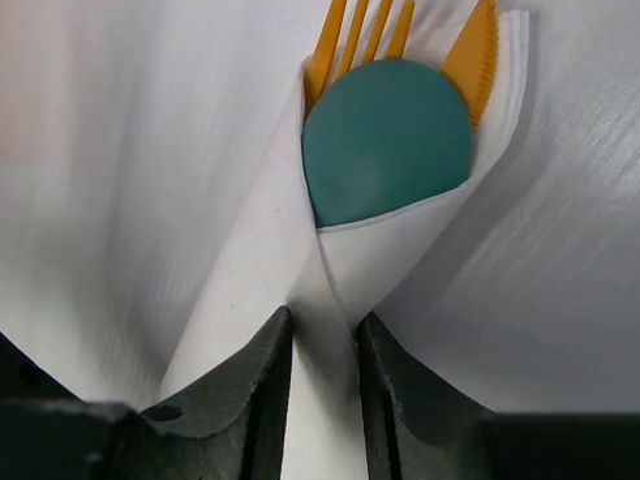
Tell me the distance from the camera to the paper napkin at 391,253. Maybe 12.2 cm.
Distance, the teal spoon bowl at 387,142 to the paper napkin at 391,253? Just about 2.7 cm.
Is it the surface at 132,120 or the orange fork at 359,18 that's closer to the camera? That's the orange fork at 359,18.
Please estimate how far the surface at 132,120 lies from the orange fork at 359,18. 11.3 cm
Need the closer of the surface at 68,54 and the teal spoon bowl at 387,142 to the camera. It looks like the teal spoon bowl at 387,142 is nearer.
Estimate the camera's range to the surface at 278,329. Looks like 12.4 cm.
what is distance of the surface at 528,375 to the camera Close to 12.1 cm.
